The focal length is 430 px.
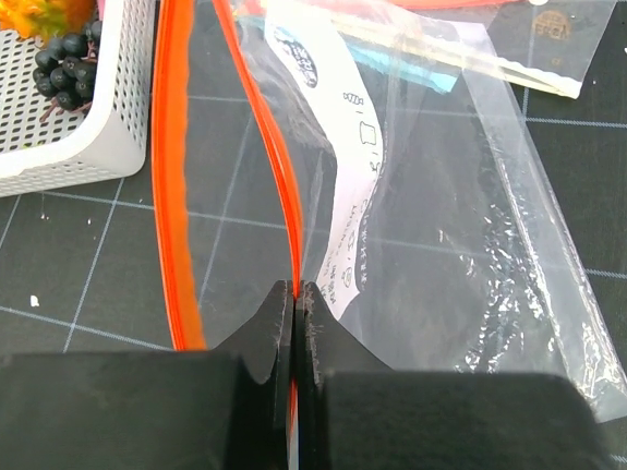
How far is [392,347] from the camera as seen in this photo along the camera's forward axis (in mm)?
281

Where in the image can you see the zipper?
(167, 201)

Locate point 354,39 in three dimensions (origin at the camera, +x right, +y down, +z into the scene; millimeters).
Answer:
(33, -157, 346)

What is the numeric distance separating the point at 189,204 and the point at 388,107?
0.176m

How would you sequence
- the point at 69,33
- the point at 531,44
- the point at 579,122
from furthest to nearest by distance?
the point at 69,33 → the point at 531,44 → the point at 579,122

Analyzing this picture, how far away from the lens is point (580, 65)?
31.7cm

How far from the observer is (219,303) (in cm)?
31.8

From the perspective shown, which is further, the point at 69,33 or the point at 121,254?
the point at 69,33

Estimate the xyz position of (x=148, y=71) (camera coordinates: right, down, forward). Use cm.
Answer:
(-14.4, -14.3, 37.1)

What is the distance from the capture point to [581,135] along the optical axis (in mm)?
304

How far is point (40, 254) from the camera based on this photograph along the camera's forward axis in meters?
0.362

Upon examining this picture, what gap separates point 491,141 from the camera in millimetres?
313

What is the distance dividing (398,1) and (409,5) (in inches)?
0.42

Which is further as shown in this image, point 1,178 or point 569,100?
point 569,100

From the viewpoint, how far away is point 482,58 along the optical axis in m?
0.332

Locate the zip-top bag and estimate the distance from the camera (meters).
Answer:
[466,255], 0.290 meters

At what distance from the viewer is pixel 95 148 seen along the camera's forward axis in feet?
0.900

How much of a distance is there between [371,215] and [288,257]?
6.8 centimetres

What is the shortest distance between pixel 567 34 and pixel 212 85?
11.31 inches
